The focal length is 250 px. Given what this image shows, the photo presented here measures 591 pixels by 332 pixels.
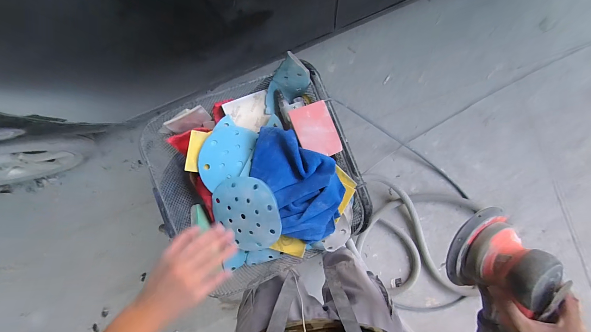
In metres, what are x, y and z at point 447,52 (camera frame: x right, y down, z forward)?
(0.728, -0.543, 1.206)

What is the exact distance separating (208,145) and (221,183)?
0.075 m

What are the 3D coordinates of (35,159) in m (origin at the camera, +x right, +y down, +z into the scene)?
(-1.188, -0.028, 1.154)

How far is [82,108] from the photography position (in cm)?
90.2

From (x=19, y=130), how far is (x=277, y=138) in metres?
0.942

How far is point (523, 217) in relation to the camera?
4.037 ft

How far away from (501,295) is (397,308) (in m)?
1.068

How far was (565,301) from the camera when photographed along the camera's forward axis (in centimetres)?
34.3

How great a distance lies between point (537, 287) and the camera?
33.3 centimetres

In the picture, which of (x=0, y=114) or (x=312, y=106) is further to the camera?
(x=0, y=114)

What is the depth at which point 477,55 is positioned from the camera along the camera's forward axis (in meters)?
1.192

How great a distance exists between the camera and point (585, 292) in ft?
4.044

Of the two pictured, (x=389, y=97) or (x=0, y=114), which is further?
(x=389, y=97)

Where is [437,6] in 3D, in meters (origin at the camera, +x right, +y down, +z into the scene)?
(0.664, -0.745, 1.177)

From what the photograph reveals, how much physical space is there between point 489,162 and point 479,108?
0.266 m

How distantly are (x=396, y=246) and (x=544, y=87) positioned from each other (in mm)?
994

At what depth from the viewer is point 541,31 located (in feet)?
3.870

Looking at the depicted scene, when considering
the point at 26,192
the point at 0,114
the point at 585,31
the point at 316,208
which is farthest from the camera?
the point at 26,192

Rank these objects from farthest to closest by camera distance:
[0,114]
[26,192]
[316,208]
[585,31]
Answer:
[26,192] > [585,31] > [0,114] > [316,208]

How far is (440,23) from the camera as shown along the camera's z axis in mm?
1195

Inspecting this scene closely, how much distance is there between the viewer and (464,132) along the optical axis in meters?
1.222

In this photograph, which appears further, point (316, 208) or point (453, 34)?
point (453, 34)

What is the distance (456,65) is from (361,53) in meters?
0.453
